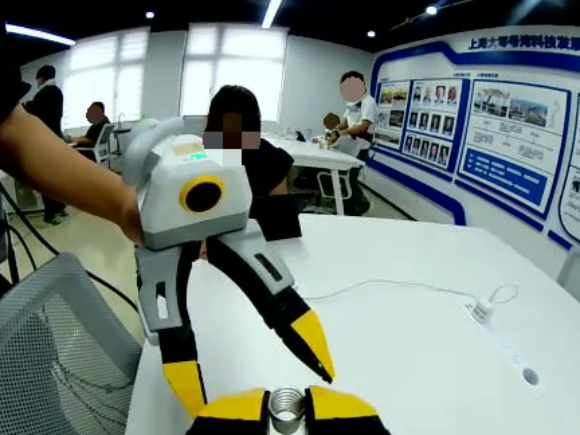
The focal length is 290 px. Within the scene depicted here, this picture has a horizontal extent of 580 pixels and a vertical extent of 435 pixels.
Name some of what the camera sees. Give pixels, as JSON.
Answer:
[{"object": "grey chair", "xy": [43, 380]}]

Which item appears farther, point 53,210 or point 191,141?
point 53,210

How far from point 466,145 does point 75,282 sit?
3.071 meters

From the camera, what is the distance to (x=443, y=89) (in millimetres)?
2669

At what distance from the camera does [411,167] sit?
3.416 m

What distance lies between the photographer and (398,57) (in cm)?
355.7

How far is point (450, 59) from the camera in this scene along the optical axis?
2.483 meters

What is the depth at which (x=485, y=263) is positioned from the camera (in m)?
0.694

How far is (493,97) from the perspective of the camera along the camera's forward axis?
1.969m

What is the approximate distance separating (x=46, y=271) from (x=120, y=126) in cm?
470.8

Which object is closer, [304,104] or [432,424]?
[432,424]

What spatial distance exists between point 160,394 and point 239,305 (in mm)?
199

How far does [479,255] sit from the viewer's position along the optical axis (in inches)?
29.38

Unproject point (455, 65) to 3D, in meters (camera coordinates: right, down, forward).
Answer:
(1.795, -1.759, 2.412)

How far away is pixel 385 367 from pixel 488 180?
2546 mm

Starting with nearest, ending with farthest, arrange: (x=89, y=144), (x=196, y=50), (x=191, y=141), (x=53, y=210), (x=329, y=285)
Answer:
1. (x=191, y=141)
2. (x=329, y=285)
3. (x=53, y=210)
4. (x=89, y=144)
5. (x=196, y=50)

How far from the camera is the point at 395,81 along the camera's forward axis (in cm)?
370.0

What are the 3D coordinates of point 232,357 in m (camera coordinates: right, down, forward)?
(-0.074, 0.177, 0.324)
